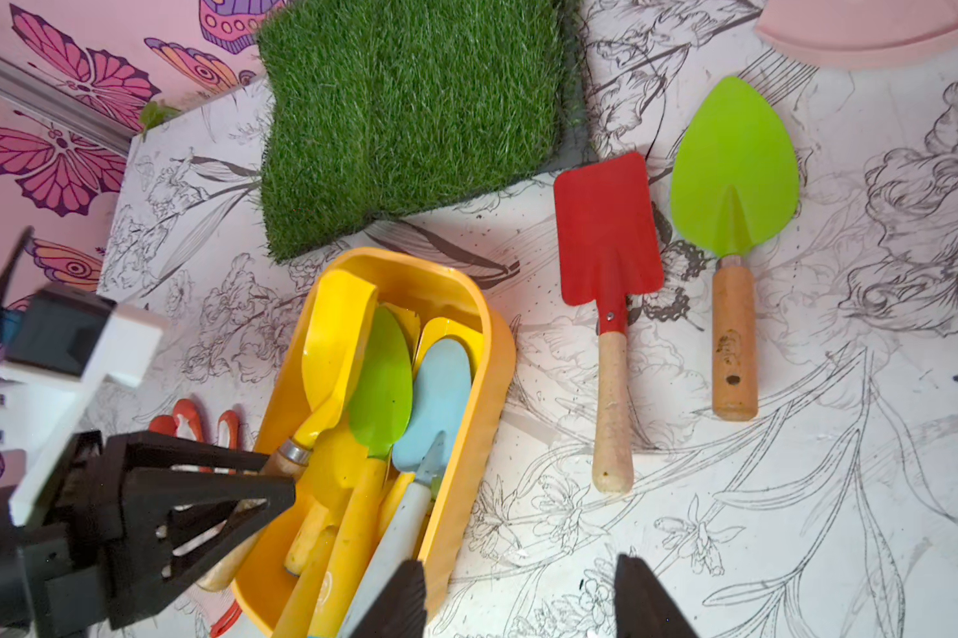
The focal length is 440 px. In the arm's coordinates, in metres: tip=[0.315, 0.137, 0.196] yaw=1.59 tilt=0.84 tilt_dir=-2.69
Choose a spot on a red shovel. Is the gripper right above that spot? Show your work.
Red shovel: at (608, 239)
Going straight down, the gripper lands at: (654, 513)
Gap right in the image ≈ -0.016 m
Gap up in the image ≈ 0.161 m
Image right, in the arm's axes = (cos(yaw), sin(yaw)) = (cos(1.59), sin(1.59)) = (-0.019, 1.000)
Image up, in the arm's axes = (-sin(yaw), cos(yaw)) = (-1.000, -0.019)
Move = gap right × image right + gap up × image up = -0.016 × (-0.019, 1.000) + 0.161 × (-1.000, -0.019) = (-0.161, -0.019) m
Goal = tip + move = (0.315, 0.137) + (-0.161, -0.019) = (0.154, 0.118) m
Distance to move = √((-0.161)² + (-0.019)²) = 0.162 m
Lined up (within 0.02 m)? 0.162 ≥ 0.02, so no
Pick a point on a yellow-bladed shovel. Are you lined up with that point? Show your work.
Yellow-bladed shovel: at (332, 347)
Going straight down, the gripper lands at: (654, 513)
Gap right in the image ≈ -0.185 m
Gap up in the image ≈ 0.093 m
Image right, in the arm's axes = (cos(yaw), sin(yaw)) = (cos(1.59), sin(1.59)) = (-0.019, 1.000)
Image up, in the arm's axes = (-sin(yaw), cos(yaw)) = (-1.000, -0.019)
Move = gap right × image right + gap up × image up = -0.185 × (-0.019, 1.000) + 0.093 × (-1.000, -0.019) = (-0.089, -0.187) m
Goal = tip + move = (0.315, 0.137) + (-0.089, -0.187) = (0.226, -0.050) m
Distance to move = √((-0.089)² + (-0.187)²) = 0.207 m
Lined up (within 0.02 m)? 0.207 ≥ 0.02, so no
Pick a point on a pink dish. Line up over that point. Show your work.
Pink dish: at (885, 2)
Going straight down, the gripper lands at: (654, 513)
Gap right in the image ≈ 0.153 m
Gap up in the image ≈ 0.272 m
Image right, in the arm's axes = (cos(yaw), sin(yaw)) = (cos(1.59), sin(1.59)) = (-0.019, 1.000)
Image up, in the arm's axes = (-sin(yaw), cos(yaw)) = (-1.000, -0.019)
Move = gap right × image right + gap up × image up = 0.153 × (-0.019, 1.000) + 0.272 × (-1.000, -0.019) = (-0.275, 0.148) m
Goal = tip + move = (0.315, 0.137) + (-0.275, 0.148) = (0.040, 0.285) m
Distance to move = √((-0.275)² + 0.148²) = 0.312 m
Lined up to begin with (within 0.02 m)? 0.312 ≥ 0.02, so no
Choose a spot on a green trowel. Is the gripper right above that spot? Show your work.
Green trowel: at (733, 171)
Going straight down, the gripper lands at: (654, 513)
Gap right in the image ≈ 0.063 m
Gap up in the image ≈ 0.189 m
Image right, in the arm's axes = (cos(yaw), sin(yaw)) = (cos(1.59), sin(1.59)) = (-0.019, 1.000)
Image up, in the arm's axes = (-sin(yaw), cos(yaw)) = (-1.000, -0.019)
Move = gap right × image right + gap up × image up = 0.063 × (-0.019, 1.000) + 0.189 × (-1.000, -0.019) = (-0.190, 0.059) m
Goal = tip + move = (0.315, 0.137) + (-0.190, 0.059) = (0.125, 0.196) m
Distance to move = √((-0.190)² + 0.059²) = 0.199 m
Lined up (within 0.02 m)? 0.199 ≥ 0.02, so no
